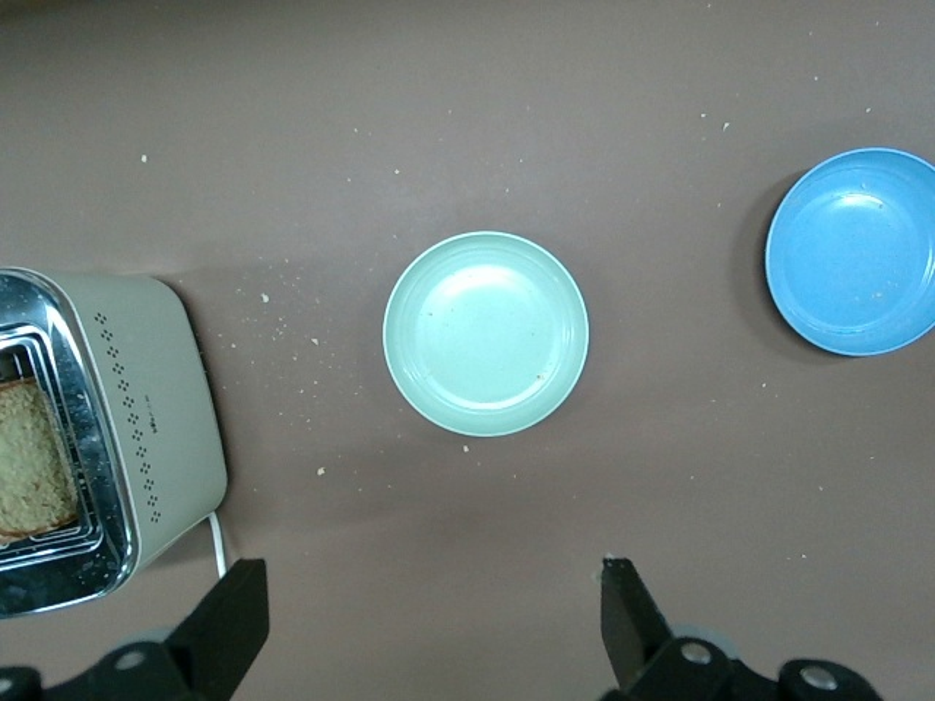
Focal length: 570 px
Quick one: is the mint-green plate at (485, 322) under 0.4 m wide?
Yes

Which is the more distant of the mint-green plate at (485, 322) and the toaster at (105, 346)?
The mint-green plate

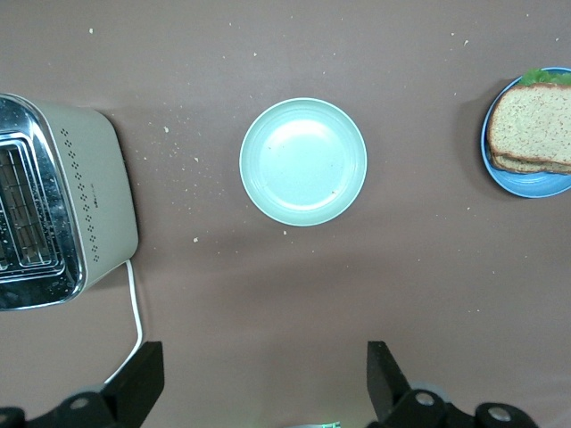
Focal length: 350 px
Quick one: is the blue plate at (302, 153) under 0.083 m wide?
No

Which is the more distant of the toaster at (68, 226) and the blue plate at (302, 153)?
The blue plate

